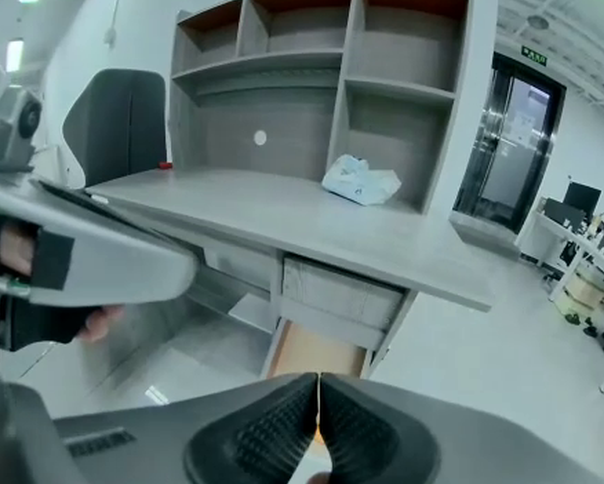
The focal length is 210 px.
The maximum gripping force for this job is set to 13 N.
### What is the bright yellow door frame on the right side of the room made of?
The door frame is black, not yellow.

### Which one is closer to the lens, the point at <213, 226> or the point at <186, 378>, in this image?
The point at <213, 226>

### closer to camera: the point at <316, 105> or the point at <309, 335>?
The point at <309, 335>

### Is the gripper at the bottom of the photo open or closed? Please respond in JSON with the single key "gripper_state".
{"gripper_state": "closed"}

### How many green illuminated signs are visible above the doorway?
There is one green sign above the doorway.

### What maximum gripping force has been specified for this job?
The maximum gripping force is 13 N.

